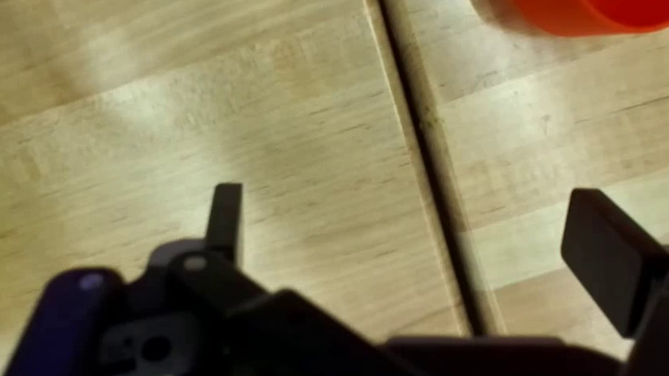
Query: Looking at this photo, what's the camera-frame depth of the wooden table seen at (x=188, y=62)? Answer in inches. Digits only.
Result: 8.5
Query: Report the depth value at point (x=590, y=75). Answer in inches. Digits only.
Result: 9.0
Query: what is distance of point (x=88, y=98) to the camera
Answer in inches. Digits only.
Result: 8.5
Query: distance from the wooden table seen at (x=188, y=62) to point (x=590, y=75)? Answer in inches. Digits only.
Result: 6.1
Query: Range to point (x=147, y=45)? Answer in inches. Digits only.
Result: 8.4
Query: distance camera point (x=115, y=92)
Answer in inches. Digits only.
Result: 8.5
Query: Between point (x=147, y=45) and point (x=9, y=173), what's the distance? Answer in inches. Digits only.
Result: 2.9
